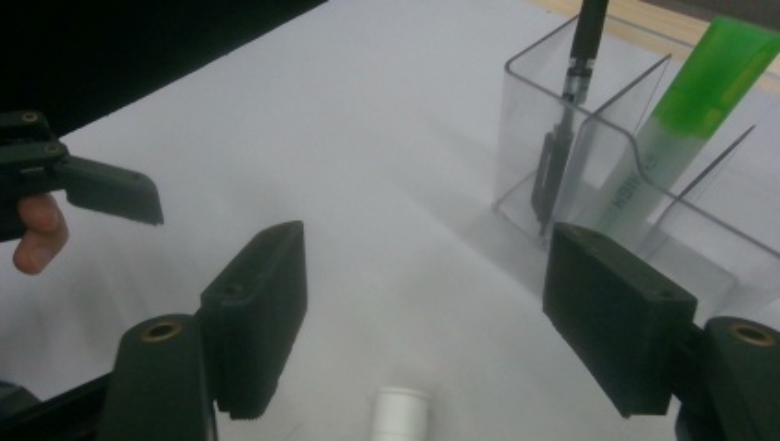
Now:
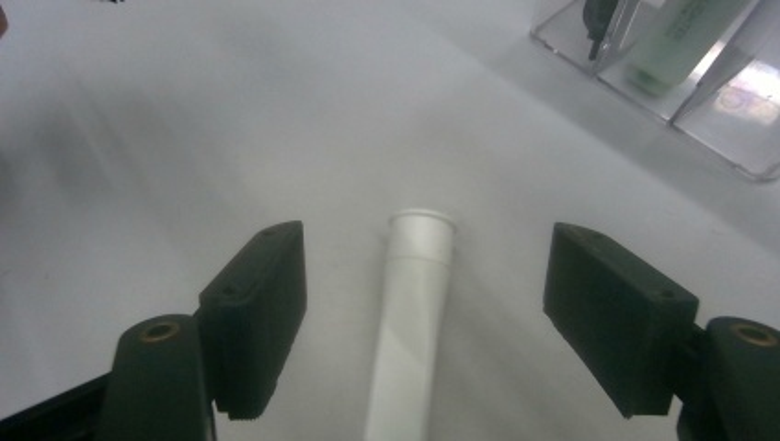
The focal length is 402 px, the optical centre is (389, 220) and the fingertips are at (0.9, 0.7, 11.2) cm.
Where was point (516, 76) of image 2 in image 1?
[481, 245]
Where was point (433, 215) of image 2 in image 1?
[410, 394]
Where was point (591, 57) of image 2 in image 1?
[541, 234]
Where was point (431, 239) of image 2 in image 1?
[409, 416]
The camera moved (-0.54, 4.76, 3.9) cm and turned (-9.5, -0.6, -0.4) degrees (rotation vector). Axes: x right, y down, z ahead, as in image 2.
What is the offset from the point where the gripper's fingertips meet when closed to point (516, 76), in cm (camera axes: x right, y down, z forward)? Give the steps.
Match in image 1: (481, 245)
Lens distortion: small
Without the rotation = (481, 245) rotated by (9.5, 0.6, 0.4) degrees = (486, 179)
Shift in y = 179 - 76 = 103 px
Pixels from centre = 179 - 220 = -41 px
Depth = (focal length * move down - pixels from centre * move ahead) / shift = (402 * 4.76 - (-41) * 3.9) / 103 = (1913.52 - (-159.9)) / 103 = 2073.42 / 103 = 20.1 cm
Right of the camera = (x - centre x) * depth / focal length = (516 - 389) * 20.1 / 402 = 6.4 cm
Down from the camera = (y - centre y) * depth / focal length = (76 - 220) * 20.1 / 402 = -7.2 cm
From the fingertips = (right, down, depth) - fingertips = (6.4, -7.2, 20.1) - (0.9, 0.7, 11.2) = (5.5, -7.9, 8.9) cm
Between the fingers? no
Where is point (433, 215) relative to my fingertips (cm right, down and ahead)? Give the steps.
Match in image 1: (410, 394)
Lens distortion: small
Without the rotation = (410, 394) rotated by (9.5, 0.6, 0.4) degrees = (412, 320)
Shift in y = 320 - 215 = 105 px
Pixels from centre = 320 - 220 = 100 px
Depth = (focal length * move down - pixels from centre * move ahead) / shift = (402 * 4.76 - 100 * 3.9) / 105 = (1913.52 - 390) / 105 = 1523.52 / 105 = 14.5 cm
Right of the camera = (x - centre x) * depth / focal length = (433 - 389) * 14.5 / 402 = 1.6 cm
Down from the camera = (y - centre y) * depth / focal length = (215 - 220) * 14.5 / 402 = -0.2 cm
From the fingertips = (right, down, depth) - fingertips = (1.6, -0.2, 14.5) - (0.9, 0.7, 11.2) = (0.7, -0.9, 3.3) cm
Between the fingers? no
